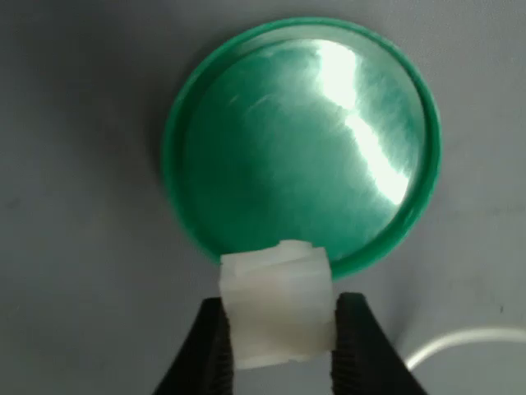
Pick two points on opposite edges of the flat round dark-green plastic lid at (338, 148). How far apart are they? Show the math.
Physical size ≈ 8.2 cm
Opposite edges: (167, 118), (439, 167)
Size in pixels = √((439 - 167)² + (167 - 118)²) = 276 px
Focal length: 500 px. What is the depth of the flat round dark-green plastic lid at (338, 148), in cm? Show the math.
Distance = focal length × physical size / size in pixels = 500 × 8.2 / 276 = 14.9 cm
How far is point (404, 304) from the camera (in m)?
0.17
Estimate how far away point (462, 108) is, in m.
0.15
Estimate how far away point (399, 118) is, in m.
0.15
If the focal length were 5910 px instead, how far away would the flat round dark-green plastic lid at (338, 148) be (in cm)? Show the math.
Distance = focal length × physical size / size in pixels = 5910 × 8.2 / 276 = 175.6 cm
